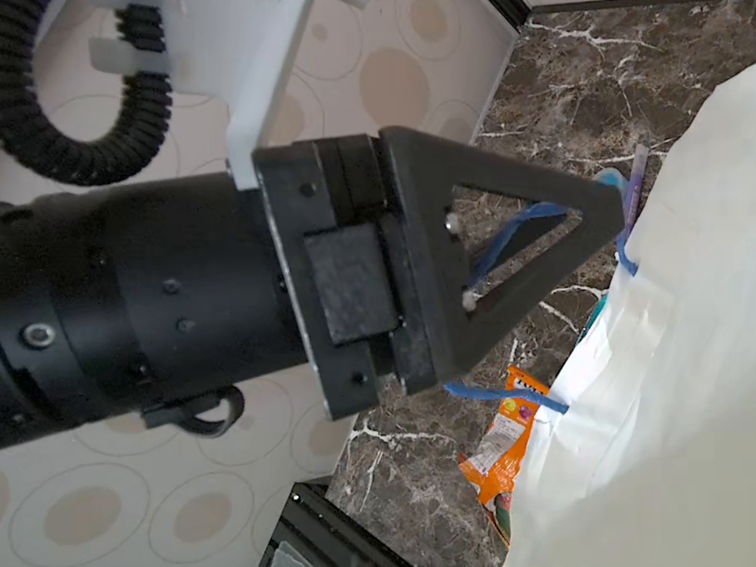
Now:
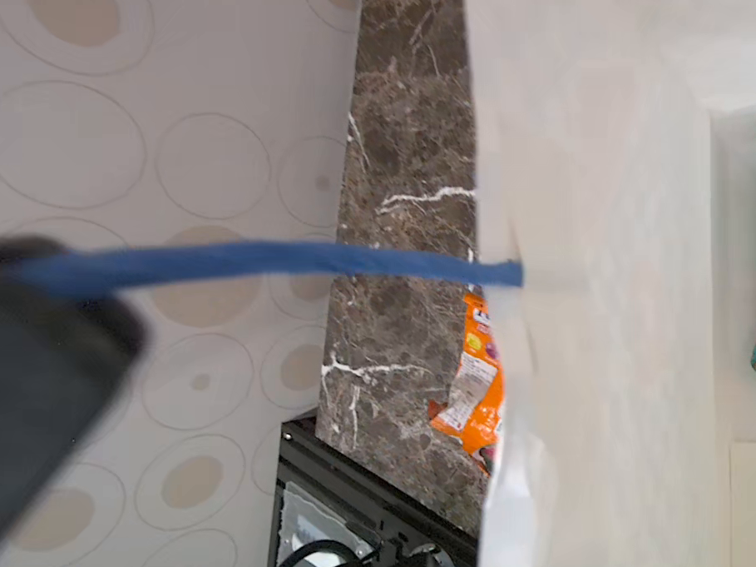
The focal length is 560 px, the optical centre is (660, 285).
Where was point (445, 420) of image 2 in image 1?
[473, 464]
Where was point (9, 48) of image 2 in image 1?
[227, 133]
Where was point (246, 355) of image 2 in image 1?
[290, 409]
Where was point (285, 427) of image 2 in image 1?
[296, 488]
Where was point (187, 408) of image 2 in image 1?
[228, 442]
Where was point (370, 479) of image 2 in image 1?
[368, 541]
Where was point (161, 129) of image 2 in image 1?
hidden
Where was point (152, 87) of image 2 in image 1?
hidden
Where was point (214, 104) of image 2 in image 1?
hidden
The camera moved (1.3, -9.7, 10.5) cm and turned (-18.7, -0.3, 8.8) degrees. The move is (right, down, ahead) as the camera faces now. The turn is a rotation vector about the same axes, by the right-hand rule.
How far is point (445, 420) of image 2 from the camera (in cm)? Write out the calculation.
Same point in image 1: (473, 464)
Lens distortion: small, but non-square pixels can throw off triangulation
Depth by eye: about 45.8 cm
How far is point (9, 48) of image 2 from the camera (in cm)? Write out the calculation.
Same point in image 1: (227, 133)
Lens distortion: small, but non-square pixels can throw off triangulation
Depth by eye: about 46.0 cm
